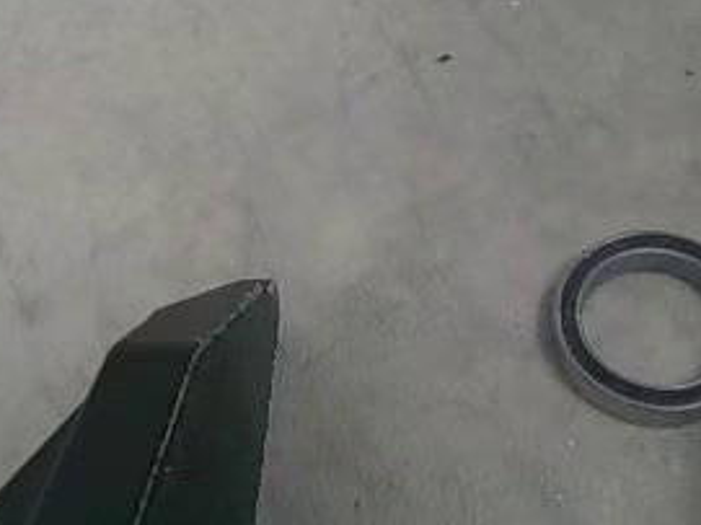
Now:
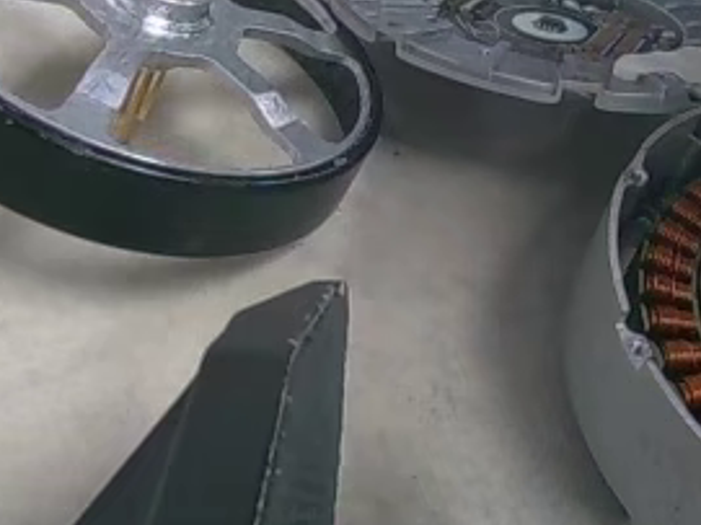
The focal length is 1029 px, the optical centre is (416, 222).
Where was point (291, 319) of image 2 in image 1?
on the gripper
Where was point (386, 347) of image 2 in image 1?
out of view
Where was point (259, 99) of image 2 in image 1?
out of view
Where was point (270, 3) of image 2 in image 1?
out of view
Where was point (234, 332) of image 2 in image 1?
on the gripper
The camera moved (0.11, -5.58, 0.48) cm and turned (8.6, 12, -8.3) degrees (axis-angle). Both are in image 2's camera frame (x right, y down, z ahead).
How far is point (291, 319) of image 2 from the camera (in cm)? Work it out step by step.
In image 1: it moves with the camera, so can't triangulate
Estimated depth: about 8.6 cm
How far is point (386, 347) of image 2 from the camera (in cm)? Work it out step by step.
In image 1: out of view, so can't triangulate
Estimated depth: about 15.3 cm
